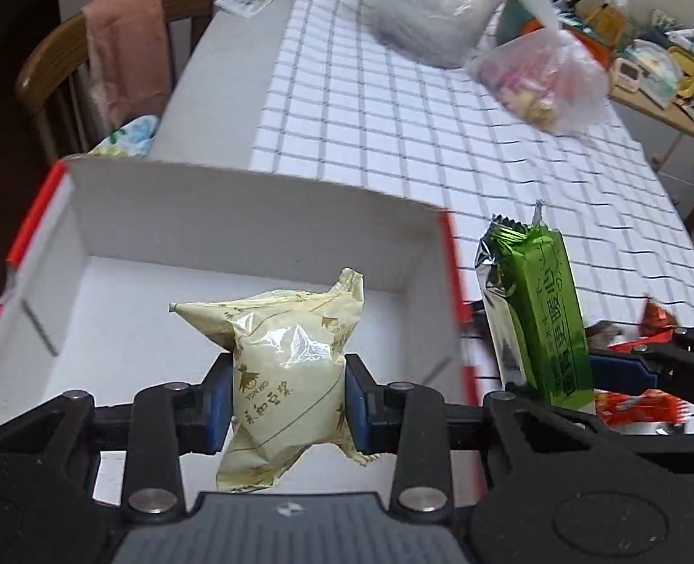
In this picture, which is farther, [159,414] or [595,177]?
[595,177]

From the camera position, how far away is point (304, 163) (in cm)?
46.9

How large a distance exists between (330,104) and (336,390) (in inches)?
19.03

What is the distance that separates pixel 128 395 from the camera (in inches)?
11.42

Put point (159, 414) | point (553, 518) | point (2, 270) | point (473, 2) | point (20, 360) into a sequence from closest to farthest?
1. point (553, 518)
2. point (159, 414)
3. point (20, 360)
4. point (473, 2)
5. point (2, 270)

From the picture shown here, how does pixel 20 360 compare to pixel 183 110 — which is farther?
pixel 183 110

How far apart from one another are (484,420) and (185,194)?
0.265m

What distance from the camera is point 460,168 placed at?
528 millimetres

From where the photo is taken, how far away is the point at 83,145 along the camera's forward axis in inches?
24.94

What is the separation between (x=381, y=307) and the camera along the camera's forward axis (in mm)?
384

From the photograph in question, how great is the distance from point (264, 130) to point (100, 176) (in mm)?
237

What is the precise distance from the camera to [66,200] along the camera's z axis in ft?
0.881

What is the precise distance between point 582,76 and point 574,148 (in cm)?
11.6

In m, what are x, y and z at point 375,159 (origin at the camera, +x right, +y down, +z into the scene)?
(0.033, -0.136, 0.501)

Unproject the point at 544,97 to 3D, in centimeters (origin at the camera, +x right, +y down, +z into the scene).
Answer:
(30.6, -26.9, 61.2)

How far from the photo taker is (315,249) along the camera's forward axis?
13.76 inches

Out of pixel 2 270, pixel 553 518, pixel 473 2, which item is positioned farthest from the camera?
pixel 2 270

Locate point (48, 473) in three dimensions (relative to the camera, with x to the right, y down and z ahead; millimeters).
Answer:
(-45, 31, 57)

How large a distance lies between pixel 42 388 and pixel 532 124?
0.701 meters

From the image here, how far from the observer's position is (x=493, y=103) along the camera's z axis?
641 millimetres

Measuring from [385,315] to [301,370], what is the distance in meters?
0.255

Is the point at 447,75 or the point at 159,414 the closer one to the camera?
the point at 159,414

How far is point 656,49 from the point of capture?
2.684 feet
